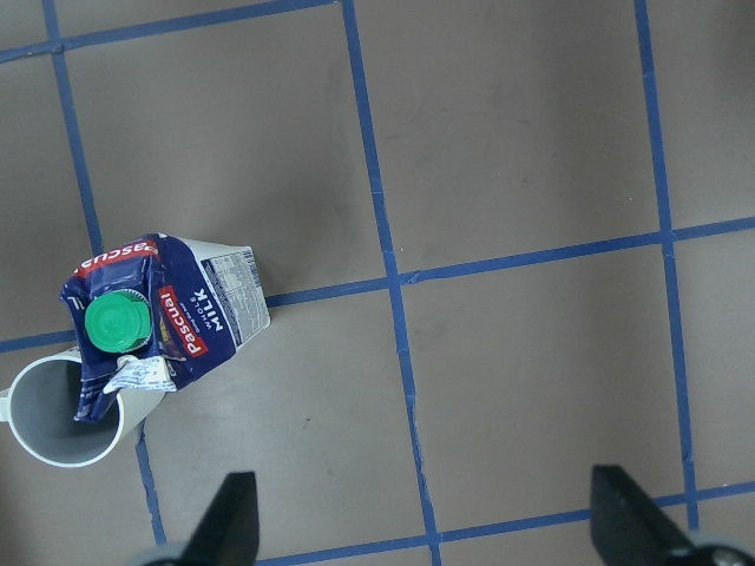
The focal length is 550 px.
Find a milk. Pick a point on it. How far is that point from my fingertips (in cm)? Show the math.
Where the fingertips would meet: at (421, 484), depth: about 16.0 cm
Milk: at (166, 311), depth: about 30.3 cm
Forward = object depth - fingertip depth = 30.3 - 16.0 = 14.3 cm
Right of the fingertips: about -13.2 cm
Down from the fingertips: about -4.2 cm
Distance = sqrt(forward^2 + right^2 + down^2) = sqrt(14.3^2 + (-13.2)^2 + (-4.2)^2) = 19.9 cm
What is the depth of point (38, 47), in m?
0.448
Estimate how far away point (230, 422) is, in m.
0.486
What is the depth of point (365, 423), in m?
0.487
